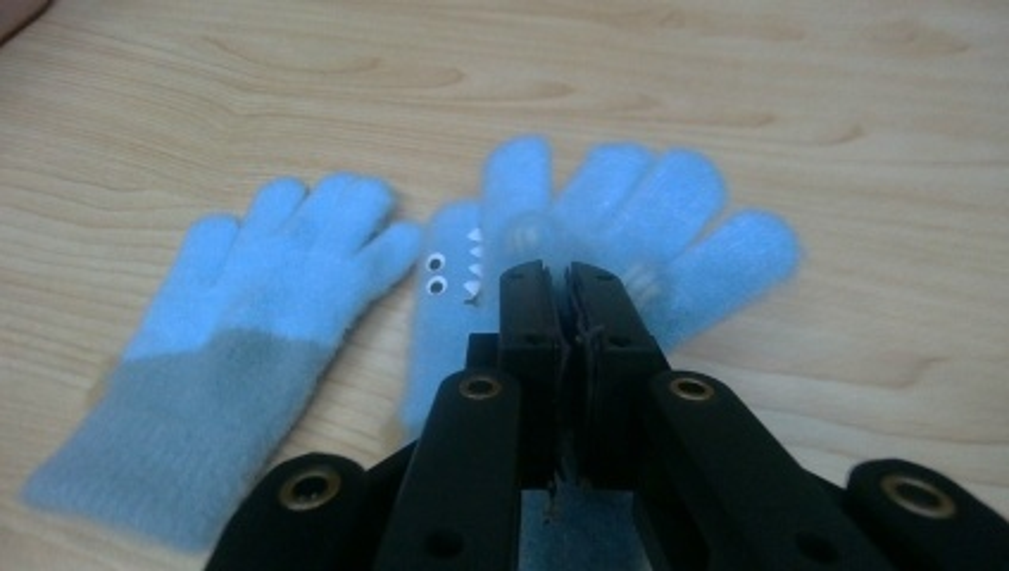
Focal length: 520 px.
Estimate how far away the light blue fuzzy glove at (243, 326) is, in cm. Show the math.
Real size ≈ 13.0 cm
Endpoints: (105, 521), (352, 174)
Apparent size = √((352 − 105)² + (521 − 174)²) = 426 px
Depth = focal length × real size ÷ apparent size = 520 × 13.0 ÷ 426 = 15.9 cm
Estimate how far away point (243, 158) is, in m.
0.22
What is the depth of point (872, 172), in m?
0.19
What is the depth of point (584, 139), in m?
0.21
